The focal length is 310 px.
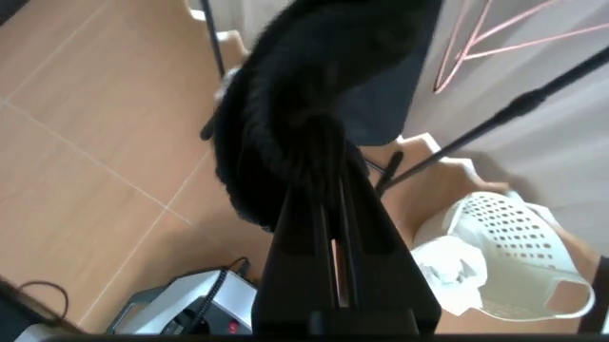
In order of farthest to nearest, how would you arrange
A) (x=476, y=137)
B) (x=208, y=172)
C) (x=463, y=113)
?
1. (x=208, y=172)
2. (x=463, y=113)
3. (x=476, y=137)

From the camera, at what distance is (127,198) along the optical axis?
4.047 feet

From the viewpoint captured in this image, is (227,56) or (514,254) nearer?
(514,254)

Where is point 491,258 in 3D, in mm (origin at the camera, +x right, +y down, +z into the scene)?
(755, 352, 1234)

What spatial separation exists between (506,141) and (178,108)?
50.50 inches

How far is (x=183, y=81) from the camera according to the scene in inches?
54.59

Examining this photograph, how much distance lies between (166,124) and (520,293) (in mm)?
1486

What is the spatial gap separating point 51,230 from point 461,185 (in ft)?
5.48

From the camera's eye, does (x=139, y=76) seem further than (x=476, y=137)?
Yes

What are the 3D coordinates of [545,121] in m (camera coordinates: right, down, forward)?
(0.701, -0.144, 0.888)

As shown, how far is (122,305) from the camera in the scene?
1.13 meters

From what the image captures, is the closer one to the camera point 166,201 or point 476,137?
point 476,137

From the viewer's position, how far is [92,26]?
55.79 inches

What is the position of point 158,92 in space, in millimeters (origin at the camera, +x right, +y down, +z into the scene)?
(-633, -345, 1362)

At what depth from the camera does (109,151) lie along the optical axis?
1275 mm

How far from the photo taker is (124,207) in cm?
122.3

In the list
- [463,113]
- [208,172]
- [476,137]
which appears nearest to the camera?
[476,137]

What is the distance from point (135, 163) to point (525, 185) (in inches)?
61.90

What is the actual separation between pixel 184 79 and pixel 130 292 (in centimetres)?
90.3

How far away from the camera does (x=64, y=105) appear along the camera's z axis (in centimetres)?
130.6

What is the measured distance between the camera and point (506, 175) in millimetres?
1232

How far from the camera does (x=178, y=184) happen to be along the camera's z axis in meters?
1.27

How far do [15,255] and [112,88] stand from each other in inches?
29.12
